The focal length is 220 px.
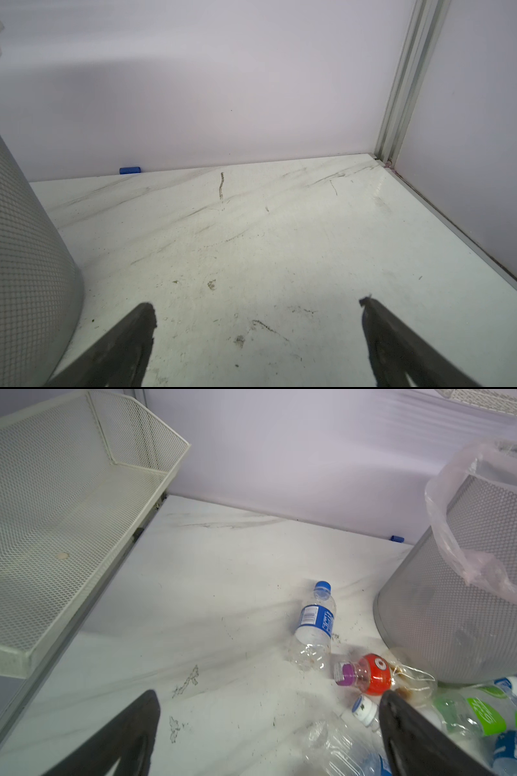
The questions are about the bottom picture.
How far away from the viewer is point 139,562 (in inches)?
17.04

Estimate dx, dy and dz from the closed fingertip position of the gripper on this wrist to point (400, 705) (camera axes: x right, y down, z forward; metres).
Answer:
(0.049, -0.006, -0.014)

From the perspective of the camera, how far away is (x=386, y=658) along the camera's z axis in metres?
0.37

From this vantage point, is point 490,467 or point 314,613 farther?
point 314,613

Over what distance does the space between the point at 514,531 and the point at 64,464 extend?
0.49 metres

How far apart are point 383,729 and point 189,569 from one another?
1.320 feet

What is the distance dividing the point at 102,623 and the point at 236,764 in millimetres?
274

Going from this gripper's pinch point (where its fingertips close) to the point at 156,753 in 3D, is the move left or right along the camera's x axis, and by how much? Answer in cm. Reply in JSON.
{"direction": "left", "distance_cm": 12.5}

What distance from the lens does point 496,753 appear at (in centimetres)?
29.0

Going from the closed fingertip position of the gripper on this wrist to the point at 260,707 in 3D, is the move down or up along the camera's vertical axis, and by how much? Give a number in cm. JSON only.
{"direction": "down", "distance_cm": 11.5}

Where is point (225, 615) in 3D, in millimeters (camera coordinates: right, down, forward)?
(-57, 54, 388)

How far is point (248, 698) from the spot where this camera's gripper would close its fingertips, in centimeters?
24.5

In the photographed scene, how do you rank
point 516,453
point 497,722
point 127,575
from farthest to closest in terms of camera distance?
point 127,575, point 497,722, point 516,453

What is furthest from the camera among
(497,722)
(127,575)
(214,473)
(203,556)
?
(214,473)

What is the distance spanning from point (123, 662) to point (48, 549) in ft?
0.54

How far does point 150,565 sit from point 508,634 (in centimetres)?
55.0

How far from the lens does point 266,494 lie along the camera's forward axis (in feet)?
1.89

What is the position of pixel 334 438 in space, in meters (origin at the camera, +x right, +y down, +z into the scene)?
(0.168, -0.294, 0.462)

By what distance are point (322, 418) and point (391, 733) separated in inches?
20.55

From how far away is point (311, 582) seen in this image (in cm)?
46.1

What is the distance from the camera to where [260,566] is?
46.7 cm

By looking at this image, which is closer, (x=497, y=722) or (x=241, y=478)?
(x=497, y=722)

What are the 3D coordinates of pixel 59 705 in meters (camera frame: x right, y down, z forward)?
(-0.246, 0.143, 0.288)

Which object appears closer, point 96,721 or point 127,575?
point 96,721

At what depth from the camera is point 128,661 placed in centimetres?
32.7

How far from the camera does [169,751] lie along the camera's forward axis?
0.891 ft

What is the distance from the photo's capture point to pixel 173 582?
415 millimetres
